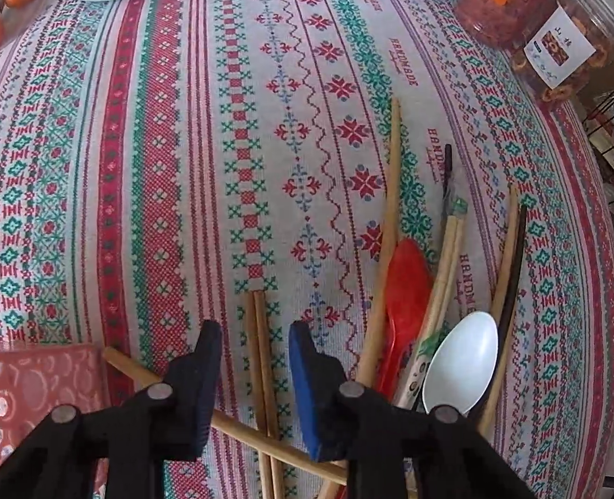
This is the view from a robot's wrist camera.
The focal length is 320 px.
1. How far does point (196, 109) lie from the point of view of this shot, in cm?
The camera sees point (196, 109) at a depth of 14.4 cm.
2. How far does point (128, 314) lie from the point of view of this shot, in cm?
The camera sees point (128, 314) at a depth of 12.3 cm.
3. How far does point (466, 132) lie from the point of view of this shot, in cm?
The camera sees point (466, 132) at a depth of 16.6 cm.
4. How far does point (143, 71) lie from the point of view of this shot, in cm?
The camera sees point (143, 71) at a depth of 14.5 cm.
